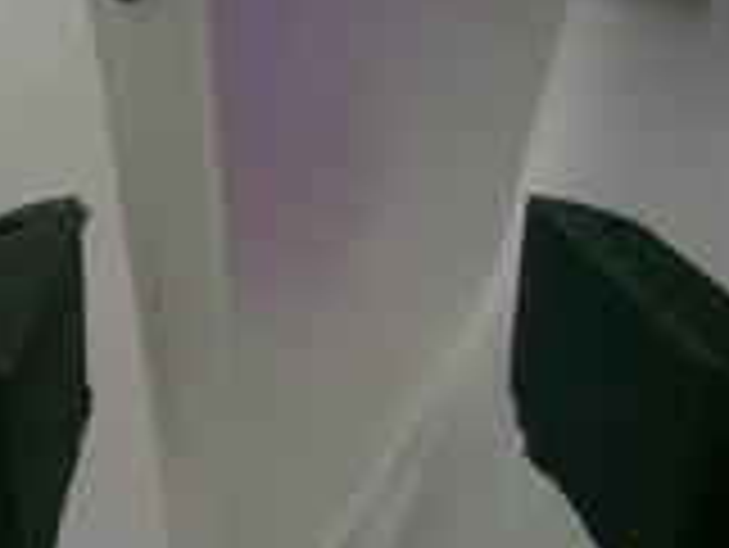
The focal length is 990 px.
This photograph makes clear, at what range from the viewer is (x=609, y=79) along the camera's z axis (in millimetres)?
246

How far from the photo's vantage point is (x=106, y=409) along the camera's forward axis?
0.18 m

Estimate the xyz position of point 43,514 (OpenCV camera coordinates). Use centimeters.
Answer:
(-2.6, 2.0, 7.9)

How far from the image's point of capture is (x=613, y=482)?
0.296ft

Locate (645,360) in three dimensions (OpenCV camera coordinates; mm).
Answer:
(22, 7, 84)

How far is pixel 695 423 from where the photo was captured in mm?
78

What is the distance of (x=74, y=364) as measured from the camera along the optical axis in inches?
3.66

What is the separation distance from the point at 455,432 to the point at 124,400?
60mm

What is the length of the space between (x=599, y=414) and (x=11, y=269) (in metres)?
0.05

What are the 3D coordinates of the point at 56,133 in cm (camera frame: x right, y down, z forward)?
(-7.1, -3.2, 21.8)

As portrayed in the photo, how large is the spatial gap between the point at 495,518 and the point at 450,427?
18 mm

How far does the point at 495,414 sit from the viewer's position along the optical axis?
0.19 meters

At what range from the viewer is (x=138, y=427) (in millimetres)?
177

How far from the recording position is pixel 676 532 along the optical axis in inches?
3.18

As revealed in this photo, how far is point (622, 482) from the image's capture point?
0.09 meters
